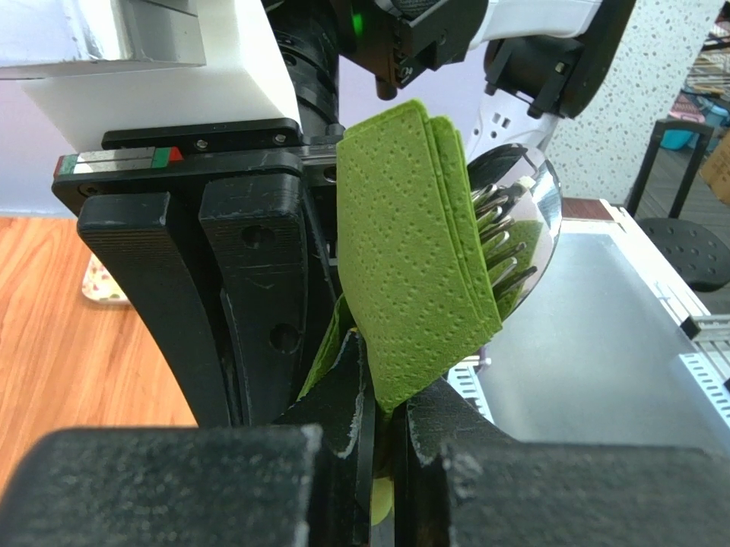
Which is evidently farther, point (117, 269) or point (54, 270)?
point (54, 270)

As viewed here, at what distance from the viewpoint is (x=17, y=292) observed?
600mm

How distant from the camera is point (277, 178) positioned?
116 millimetres

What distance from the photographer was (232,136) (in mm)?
122

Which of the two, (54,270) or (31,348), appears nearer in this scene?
(31,348)

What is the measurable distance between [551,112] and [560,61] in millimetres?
42

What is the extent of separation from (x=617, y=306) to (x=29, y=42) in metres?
0.829

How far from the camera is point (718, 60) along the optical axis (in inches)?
132.05

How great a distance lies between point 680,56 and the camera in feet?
7.206

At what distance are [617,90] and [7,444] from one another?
2598 mm

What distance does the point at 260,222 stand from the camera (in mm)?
113

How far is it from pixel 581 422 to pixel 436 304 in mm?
589

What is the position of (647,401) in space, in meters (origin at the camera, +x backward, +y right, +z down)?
(-0.634, 0.377, 0.171)

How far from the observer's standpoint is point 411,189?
0.091m

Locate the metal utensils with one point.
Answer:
(518, 222)

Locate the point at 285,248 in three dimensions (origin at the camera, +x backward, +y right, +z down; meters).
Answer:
(-0.119, -0.019, -0.006)

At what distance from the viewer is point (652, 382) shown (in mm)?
659

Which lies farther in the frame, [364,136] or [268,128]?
[268,128]
